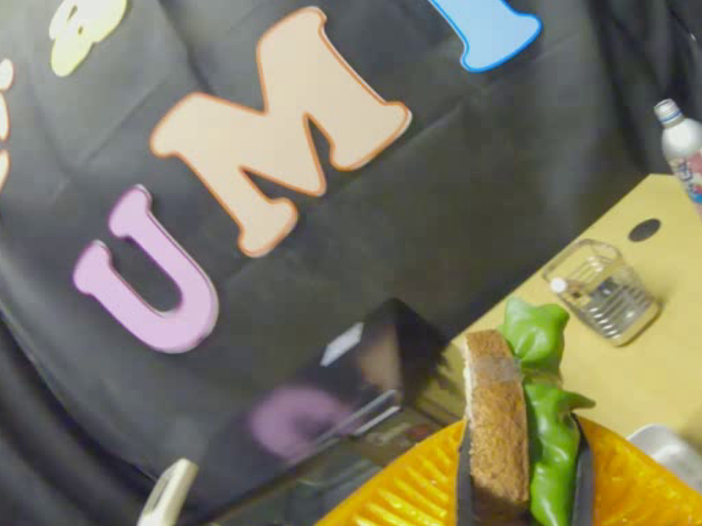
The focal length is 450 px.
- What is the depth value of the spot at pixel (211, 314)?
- 0.785 meters.
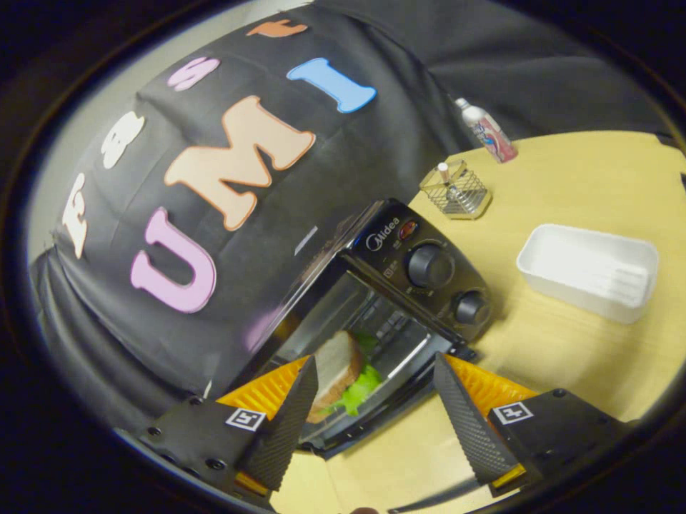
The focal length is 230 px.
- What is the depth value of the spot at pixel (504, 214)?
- 0.301 meters.
